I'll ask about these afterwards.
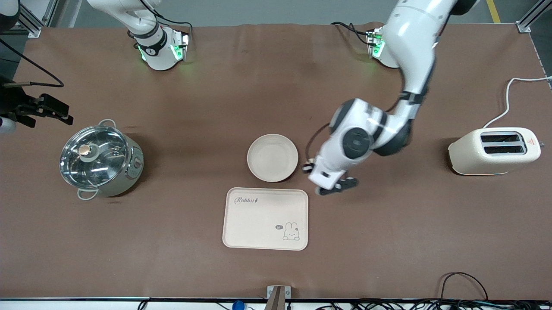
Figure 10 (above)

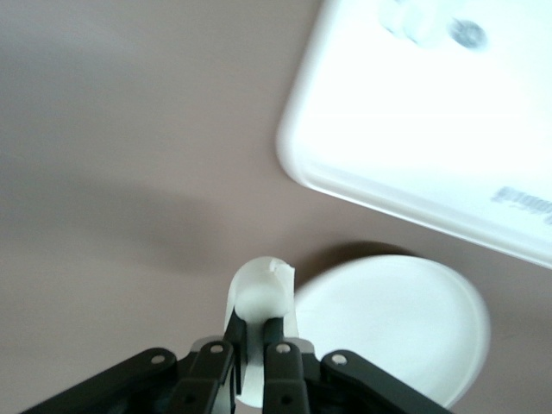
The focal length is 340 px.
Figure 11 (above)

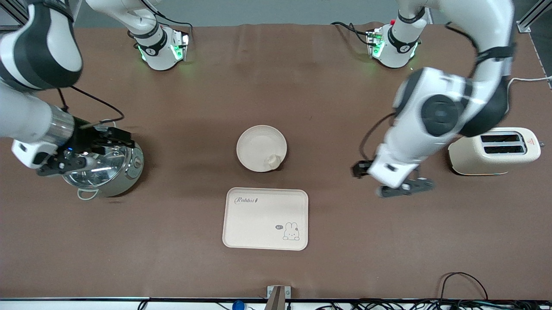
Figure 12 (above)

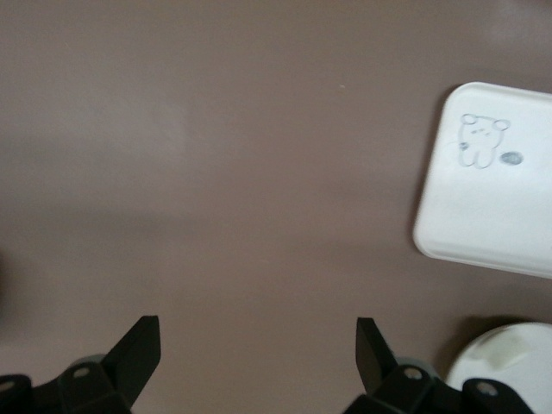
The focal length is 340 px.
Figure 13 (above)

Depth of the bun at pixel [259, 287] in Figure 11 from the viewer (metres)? About 0.138 m
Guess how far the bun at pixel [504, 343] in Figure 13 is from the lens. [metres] About 0.445 m
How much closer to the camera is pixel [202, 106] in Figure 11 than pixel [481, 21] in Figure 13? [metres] 0.167 m
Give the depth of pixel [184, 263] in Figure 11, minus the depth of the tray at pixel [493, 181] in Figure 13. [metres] -0.159 m
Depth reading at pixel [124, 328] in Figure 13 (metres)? About 0.467 m
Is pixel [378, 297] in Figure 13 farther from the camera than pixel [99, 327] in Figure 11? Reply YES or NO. YES
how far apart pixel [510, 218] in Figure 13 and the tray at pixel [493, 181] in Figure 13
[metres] About 0.056 m
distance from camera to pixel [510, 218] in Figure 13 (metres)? About 0.431 m
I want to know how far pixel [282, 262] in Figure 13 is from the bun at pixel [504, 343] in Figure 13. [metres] About 0.318 m
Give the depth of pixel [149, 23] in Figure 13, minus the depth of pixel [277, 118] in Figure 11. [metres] 0.164 m
